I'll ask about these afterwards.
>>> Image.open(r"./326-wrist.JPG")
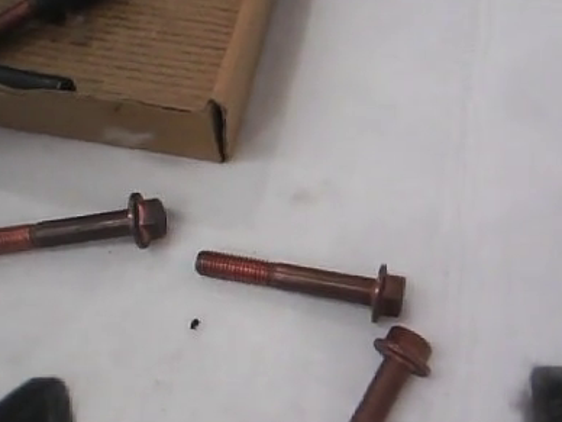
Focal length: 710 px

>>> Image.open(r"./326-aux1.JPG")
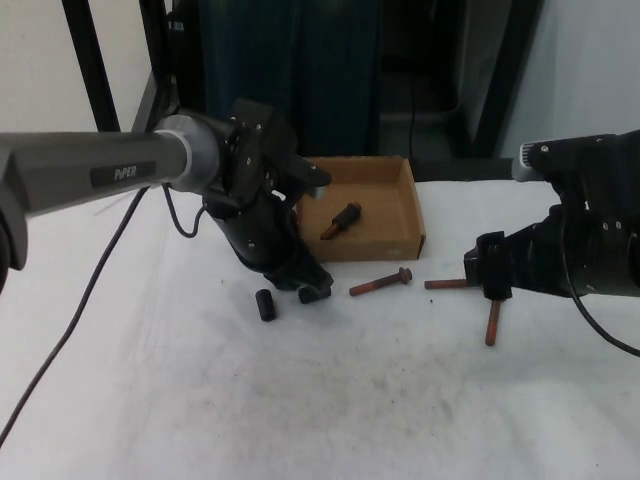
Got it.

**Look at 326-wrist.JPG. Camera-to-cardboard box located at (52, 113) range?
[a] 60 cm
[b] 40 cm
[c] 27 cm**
c

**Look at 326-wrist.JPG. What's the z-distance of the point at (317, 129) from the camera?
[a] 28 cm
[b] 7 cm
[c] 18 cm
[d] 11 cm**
a

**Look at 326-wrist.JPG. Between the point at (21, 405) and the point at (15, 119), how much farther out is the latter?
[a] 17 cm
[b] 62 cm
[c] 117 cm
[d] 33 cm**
a

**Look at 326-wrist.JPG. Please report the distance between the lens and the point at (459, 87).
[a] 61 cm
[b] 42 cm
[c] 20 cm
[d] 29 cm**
d

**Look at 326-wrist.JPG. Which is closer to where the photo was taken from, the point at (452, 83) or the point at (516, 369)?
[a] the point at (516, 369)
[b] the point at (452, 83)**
a

